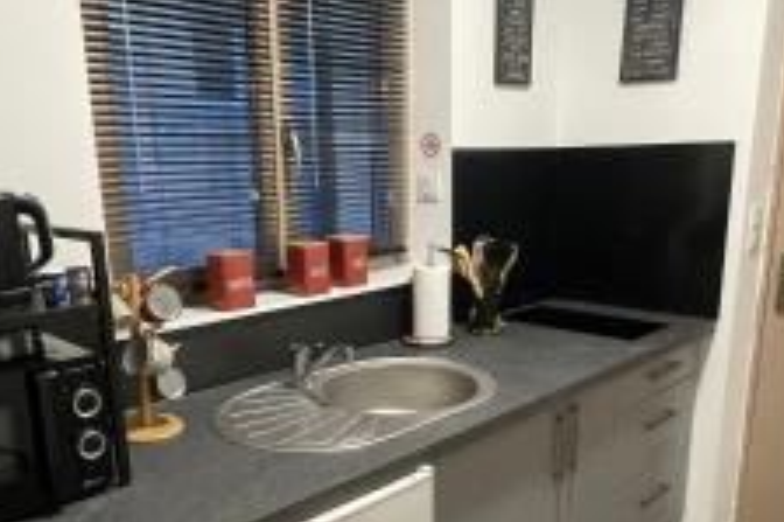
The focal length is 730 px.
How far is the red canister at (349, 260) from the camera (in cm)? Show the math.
Edge pixels: (350, 234), (349, 287)
True size: about 15.1 cm
Apparent size = sqrt((350 - 349)^2 + (287 - 234)^2) = 53 px
Depth = focal length * true size / apparent size = 730 * 15.1 / 53 = 208.0 cm
